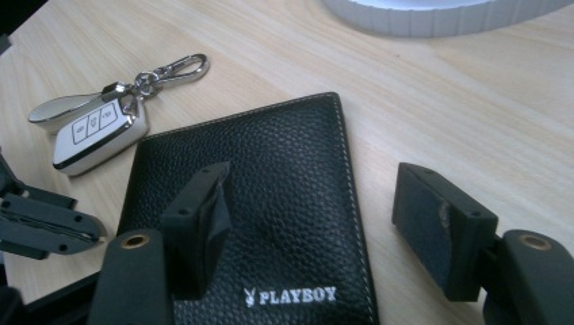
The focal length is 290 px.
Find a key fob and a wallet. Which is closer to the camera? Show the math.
Key fob: pixel (102, 132), depth: about 18.3 cm
Wallet: pixel (294, 279), depth: about 10.5 cm
Comparison: 10.5 < 18.3
Answer: wallet
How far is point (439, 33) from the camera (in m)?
0.139
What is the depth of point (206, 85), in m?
0.192
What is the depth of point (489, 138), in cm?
11.4
